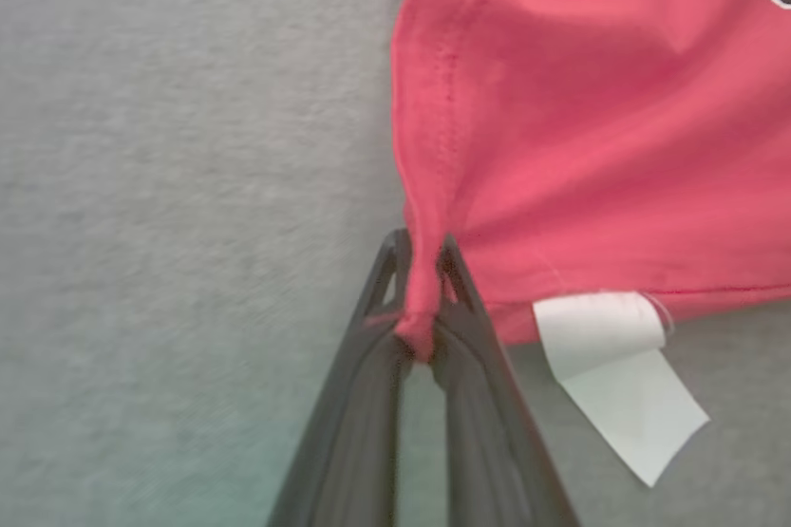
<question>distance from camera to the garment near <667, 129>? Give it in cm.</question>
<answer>It's roughly 13.9 cm from the lens.</answer>
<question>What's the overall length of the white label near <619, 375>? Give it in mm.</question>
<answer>I make the white label near <619, 375> about 52 mm.</answer>
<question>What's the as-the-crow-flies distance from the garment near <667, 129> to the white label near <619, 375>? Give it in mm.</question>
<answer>Looks like 73 mm.</answer>
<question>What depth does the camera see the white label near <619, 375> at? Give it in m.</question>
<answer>That's 0.127 m.</answer>
